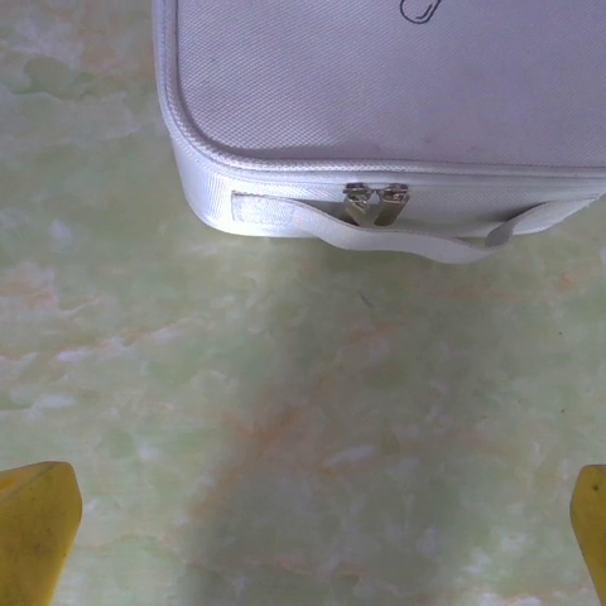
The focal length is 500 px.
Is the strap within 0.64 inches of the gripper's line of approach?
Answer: No.
